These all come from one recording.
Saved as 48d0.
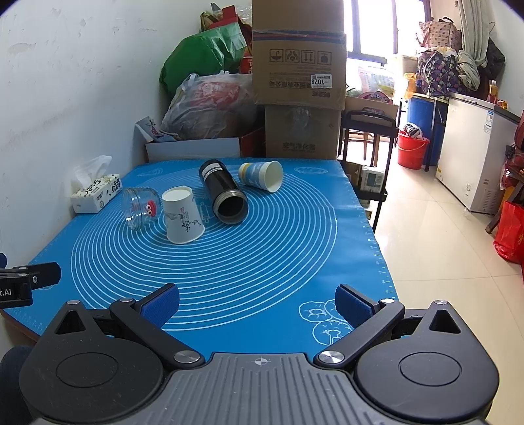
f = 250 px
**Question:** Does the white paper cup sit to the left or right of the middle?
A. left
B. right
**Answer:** A

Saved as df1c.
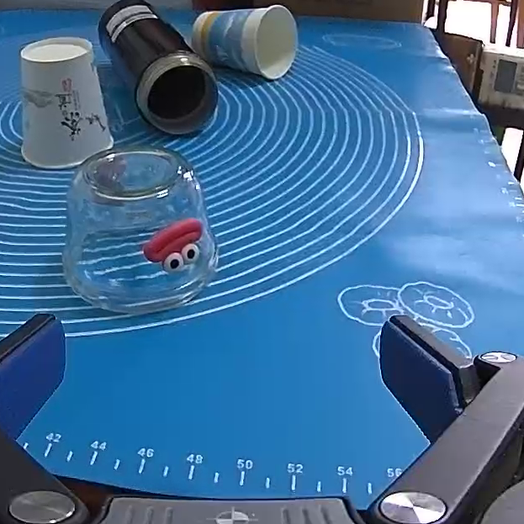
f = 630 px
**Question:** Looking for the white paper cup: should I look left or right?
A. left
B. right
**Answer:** A

